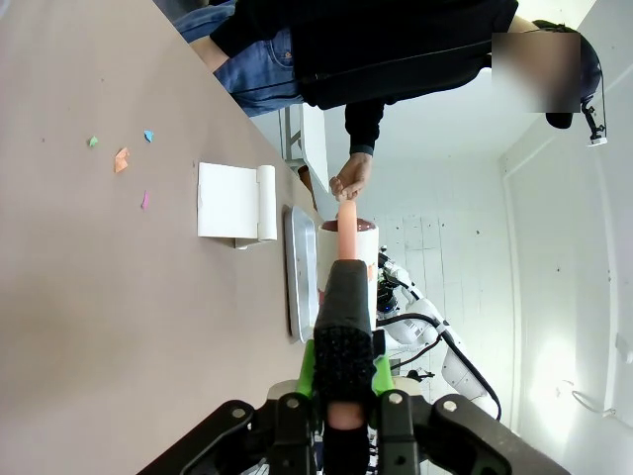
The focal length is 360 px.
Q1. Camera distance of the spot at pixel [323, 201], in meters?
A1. About 4.205 meters.

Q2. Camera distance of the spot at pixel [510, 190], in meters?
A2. About 3.627 meters.

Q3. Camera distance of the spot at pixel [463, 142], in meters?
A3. About 3.552 meters.

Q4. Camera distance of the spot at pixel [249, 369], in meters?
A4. About 0.588 meters.

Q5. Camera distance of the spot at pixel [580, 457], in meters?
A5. About 1.917 meters.

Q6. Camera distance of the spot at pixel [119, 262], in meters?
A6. About 0.297 meters.

